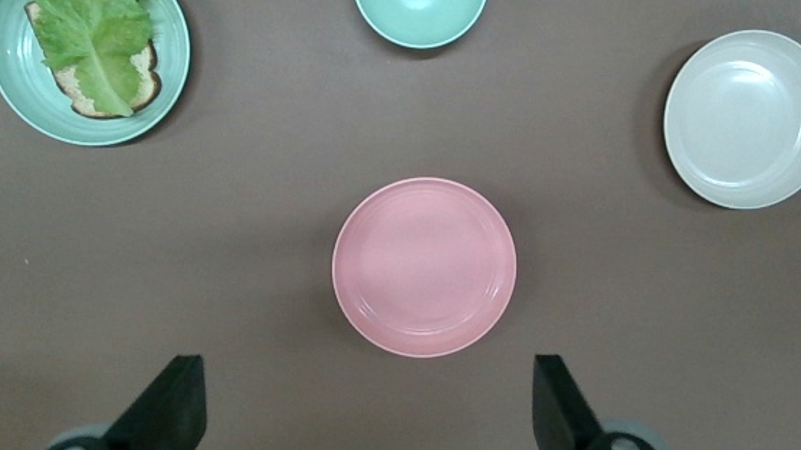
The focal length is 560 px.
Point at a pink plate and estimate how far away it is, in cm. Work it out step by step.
Location: (424, 252)
Opposite edges: (332, 268), (515, 268)
Size in pixels = 515 - 332 = 183 px
Physical size ≈ 19.7 cm
Distance from the camera = focal length * physical size / size in pixels = 560 * 19.7 / 183 = 60.3 cm
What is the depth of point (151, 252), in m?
0.602
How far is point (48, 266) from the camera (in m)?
0.597
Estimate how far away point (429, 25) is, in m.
0.590
